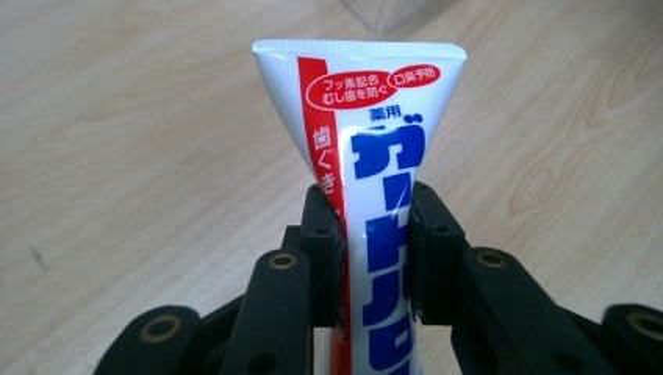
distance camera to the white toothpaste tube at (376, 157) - 8.6 cm
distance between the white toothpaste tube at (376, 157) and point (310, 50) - 3.1 cm
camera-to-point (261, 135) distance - 22.8 cm
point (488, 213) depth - 22.3 cm
